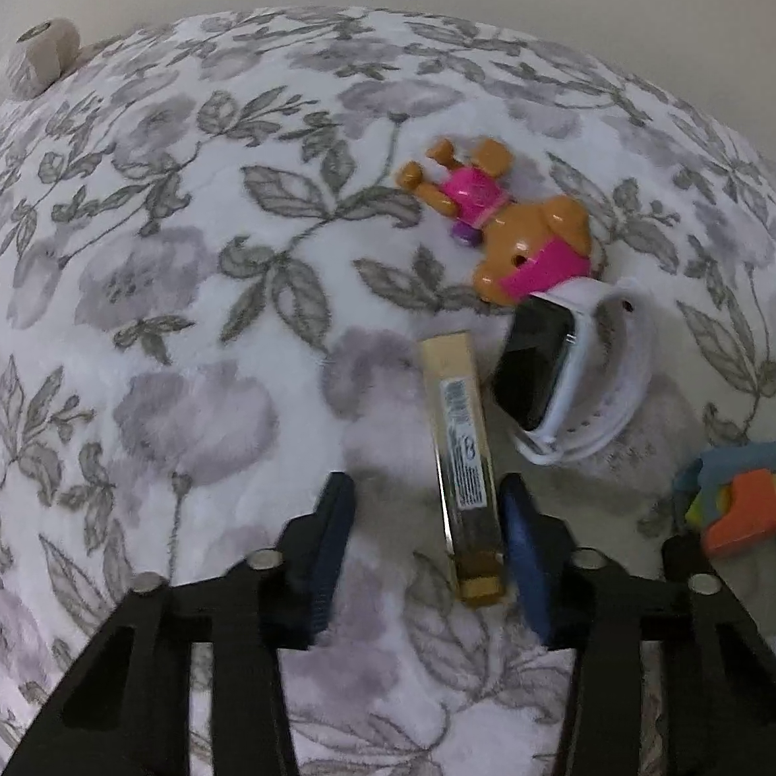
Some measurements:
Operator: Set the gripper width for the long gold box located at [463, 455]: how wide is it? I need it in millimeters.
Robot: 15 mm
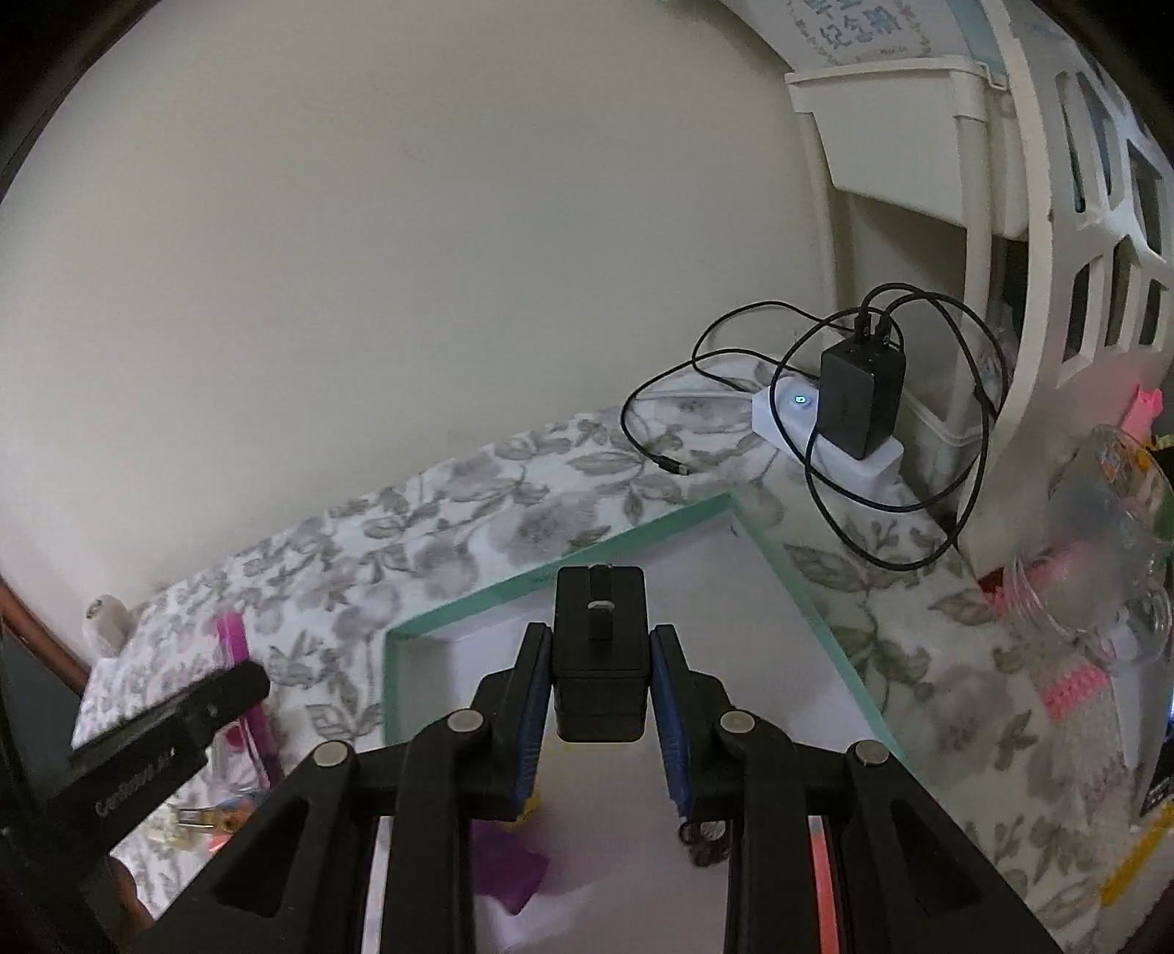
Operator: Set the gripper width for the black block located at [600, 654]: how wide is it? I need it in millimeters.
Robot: 25 mm
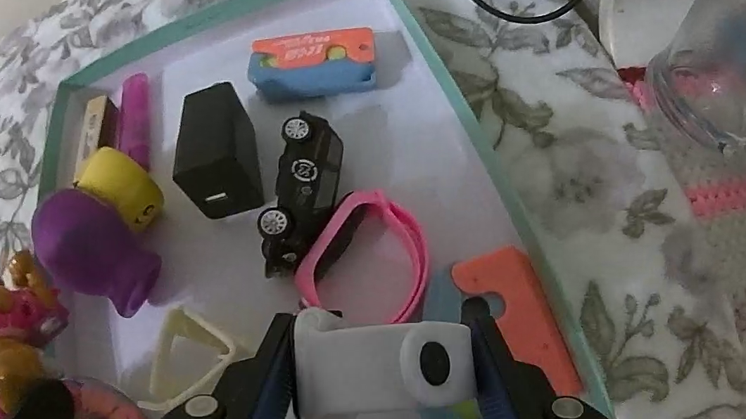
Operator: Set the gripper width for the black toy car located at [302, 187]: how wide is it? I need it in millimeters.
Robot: 26 mm
